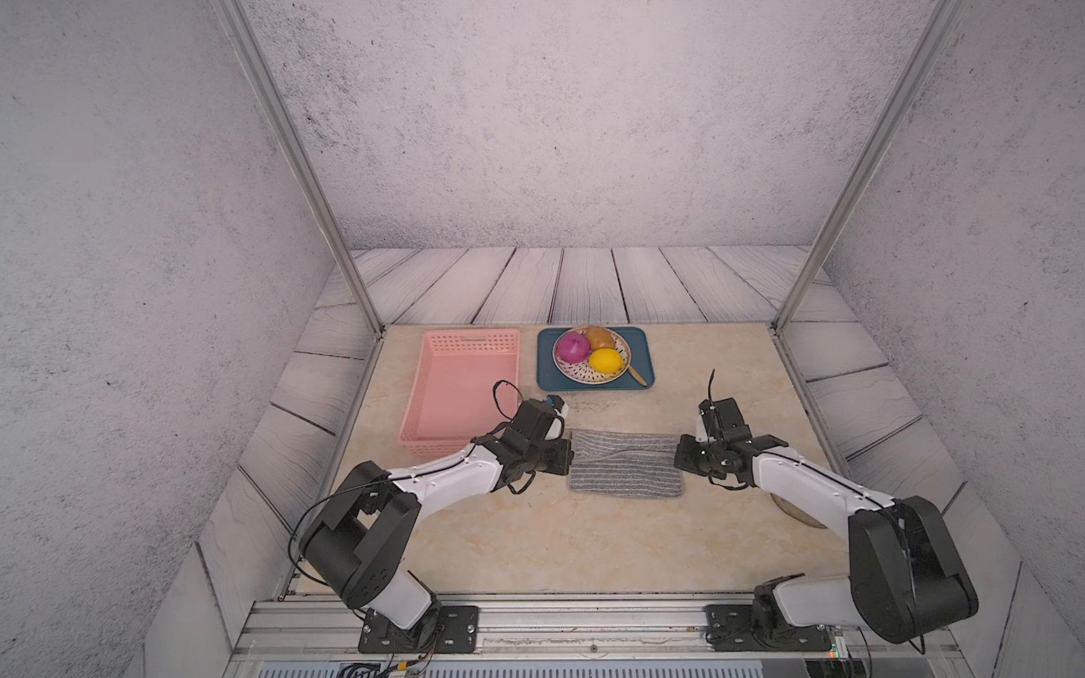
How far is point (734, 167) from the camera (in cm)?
92.7
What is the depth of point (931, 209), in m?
0.770
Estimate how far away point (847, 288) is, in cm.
99.7
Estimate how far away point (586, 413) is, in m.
1.048
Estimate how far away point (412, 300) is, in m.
1.211
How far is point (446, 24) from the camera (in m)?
0.740
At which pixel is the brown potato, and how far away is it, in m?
(599, 337), 1.144 m
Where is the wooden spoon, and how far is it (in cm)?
(632, 370), 112.7 cm
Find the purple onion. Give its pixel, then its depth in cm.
(572, 346), 109.5 cm
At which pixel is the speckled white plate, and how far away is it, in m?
(593, 355), 1.111 m
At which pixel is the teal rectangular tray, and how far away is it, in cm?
(639, 339), 118.7 cm
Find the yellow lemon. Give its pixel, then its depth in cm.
(607, 360), 109.5 cm
